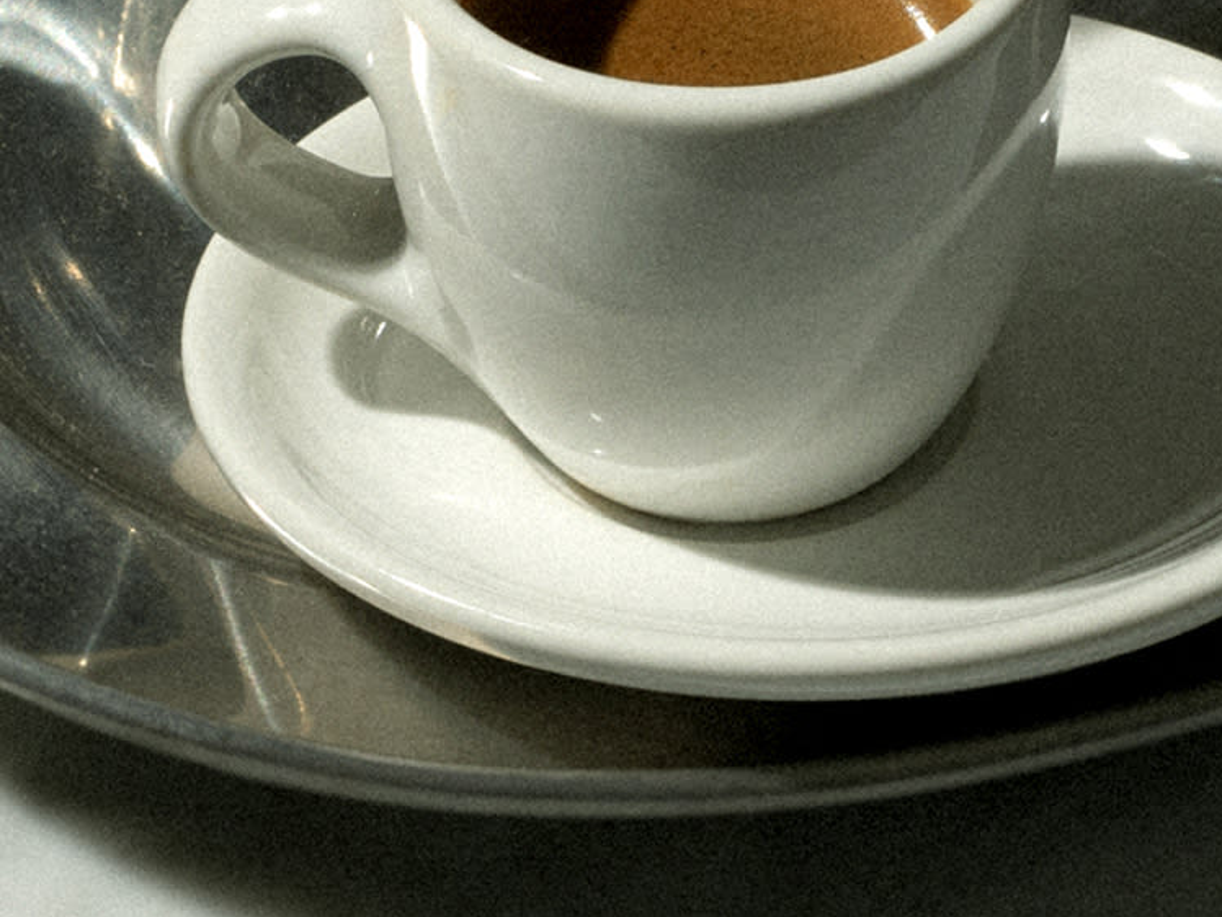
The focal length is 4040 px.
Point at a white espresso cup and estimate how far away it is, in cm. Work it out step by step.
Position in the image: (662, 193)
Opposite edges: (160, 120), (1054, 113)
Apparent size = √((1054 - 160)² + (120 - 113)²) = 894 px
Physical size ≈ 8.1 cm
Depth = focal length · physical size / apparent size = 4040 · 8.1 / 894 = 36.6 cm
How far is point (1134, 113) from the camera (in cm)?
41.3
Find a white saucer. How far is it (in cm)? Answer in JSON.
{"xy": [1010, 520], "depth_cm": 38.6}
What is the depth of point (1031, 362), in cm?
40.1
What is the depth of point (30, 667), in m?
0.378
